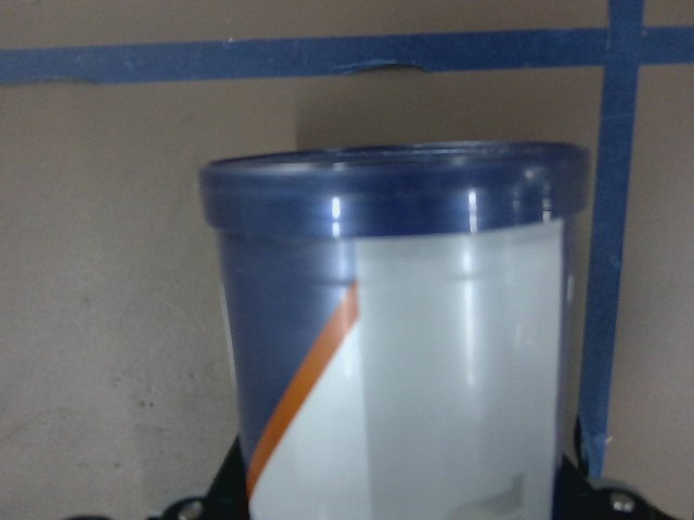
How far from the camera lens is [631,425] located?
0.166 metres

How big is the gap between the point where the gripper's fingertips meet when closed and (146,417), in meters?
0.078

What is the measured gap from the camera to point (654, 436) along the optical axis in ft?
0.550

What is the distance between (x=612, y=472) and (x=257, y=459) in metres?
0.126

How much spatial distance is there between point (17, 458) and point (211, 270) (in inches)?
3.69

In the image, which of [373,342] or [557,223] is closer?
[373,342]

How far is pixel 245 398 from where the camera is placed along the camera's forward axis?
0.134m

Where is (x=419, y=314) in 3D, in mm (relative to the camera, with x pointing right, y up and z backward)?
(16, -12, -111)

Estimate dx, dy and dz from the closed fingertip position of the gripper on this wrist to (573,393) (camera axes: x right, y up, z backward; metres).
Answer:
(0.061, 0.015, -0.003)

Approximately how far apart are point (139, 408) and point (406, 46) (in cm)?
13.7

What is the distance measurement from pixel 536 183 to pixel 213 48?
0.311ft

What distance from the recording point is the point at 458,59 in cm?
13.8

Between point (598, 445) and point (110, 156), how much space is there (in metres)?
0.178

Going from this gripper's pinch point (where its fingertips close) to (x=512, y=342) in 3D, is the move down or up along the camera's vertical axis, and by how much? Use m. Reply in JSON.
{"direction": "up", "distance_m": 0.036}

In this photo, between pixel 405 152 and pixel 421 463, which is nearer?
pixel 421 463

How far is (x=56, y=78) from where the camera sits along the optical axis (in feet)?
0.448

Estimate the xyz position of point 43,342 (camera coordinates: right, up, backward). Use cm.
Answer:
(-9.4, -2.5, -15.5)

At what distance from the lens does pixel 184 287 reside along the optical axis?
0.152m

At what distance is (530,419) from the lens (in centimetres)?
14.7

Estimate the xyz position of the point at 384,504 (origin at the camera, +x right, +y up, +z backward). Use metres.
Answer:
(0.008, -0.052, -0.108)

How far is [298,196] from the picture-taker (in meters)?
0.103

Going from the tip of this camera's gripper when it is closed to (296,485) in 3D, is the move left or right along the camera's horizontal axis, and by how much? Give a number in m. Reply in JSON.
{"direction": "left", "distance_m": 0.024}

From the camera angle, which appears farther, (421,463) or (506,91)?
(506,91)

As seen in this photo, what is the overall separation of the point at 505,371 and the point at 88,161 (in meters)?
0.129

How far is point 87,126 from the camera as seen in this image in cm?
14.0
